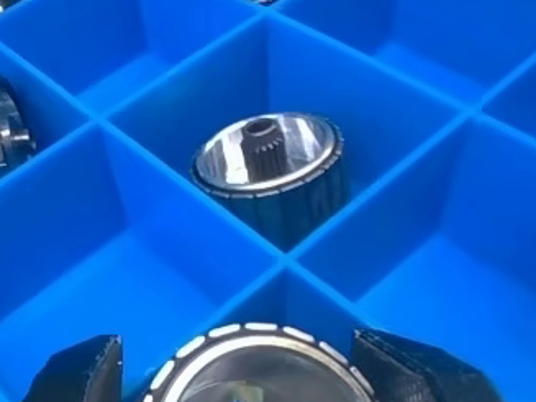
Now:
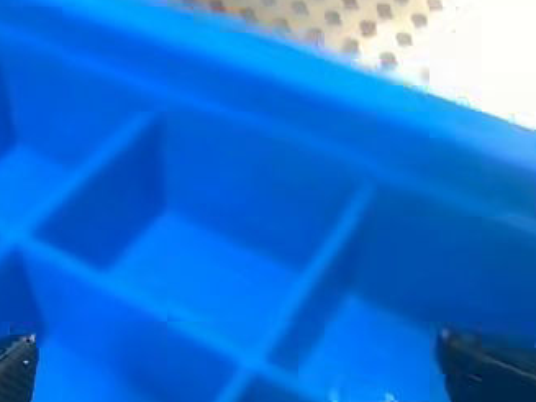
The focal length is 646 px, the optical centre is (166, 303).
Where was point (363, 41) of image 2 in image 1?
out of view
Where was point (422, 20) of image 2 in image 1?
out of view
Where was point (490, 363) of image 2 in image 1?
on the gripper
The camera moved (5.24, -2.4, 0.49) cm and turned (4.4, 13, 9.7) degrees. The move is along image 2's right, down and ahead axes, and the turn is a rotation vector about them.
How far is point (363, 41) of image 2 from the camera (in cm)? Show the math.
Same point in image 1: out of view, so can't triangulate
Depth by eye ≈ 25.2 cm
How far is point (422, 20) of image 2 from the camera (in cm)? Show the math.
Same point in image 1: out of view, so can't triangulate
Depth by eye ≈ 25.9 cm
